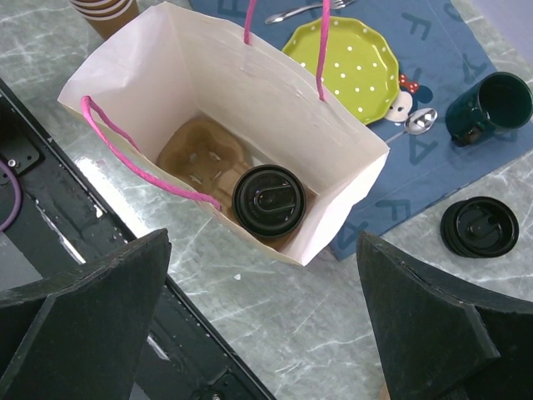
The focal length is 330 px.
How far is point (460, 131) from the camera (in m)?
0.521
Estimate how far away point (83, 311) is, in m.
0.083
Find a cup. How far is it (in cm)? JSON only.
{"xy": [496, 106], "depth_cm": 51.5}
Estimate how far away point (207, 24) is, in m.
0.255
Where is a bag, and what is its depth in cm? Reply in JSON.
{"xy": [180, 64], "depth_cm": 32.0}
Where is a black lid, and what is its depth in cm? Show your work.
Position in the image: (478, 225)
Endpoints: (479, 197), (479, 257)
Span in the image = 257 - 197 = 60 px
Real span ≈ 8.8 cm
Distance = focal length × real span / span in the image = 330 × 8.8 / 60 = 48.4 cm
